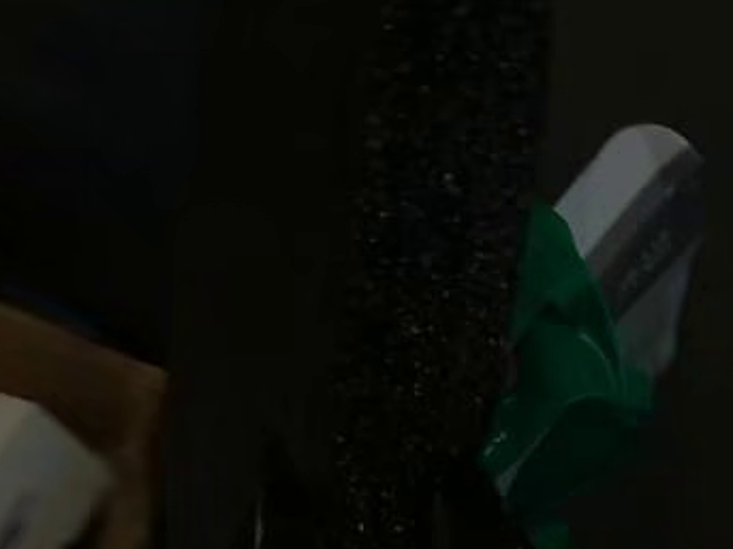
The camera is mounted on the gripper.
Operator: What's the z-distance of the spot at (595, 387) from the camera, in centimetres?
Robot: approx. 12.7 cm
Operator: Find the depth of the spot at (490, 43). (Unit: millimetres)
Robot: approx. 90 mm
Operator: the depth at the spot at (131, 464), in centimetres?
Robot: approx. 43.3 cm
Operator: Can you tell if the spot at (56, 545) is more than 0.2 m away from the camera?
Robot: yes
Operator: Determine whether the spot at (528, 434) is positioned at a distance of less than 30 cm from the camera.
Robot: yes
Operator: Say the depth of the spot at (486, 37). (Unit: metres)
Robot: approx. 0.090 m
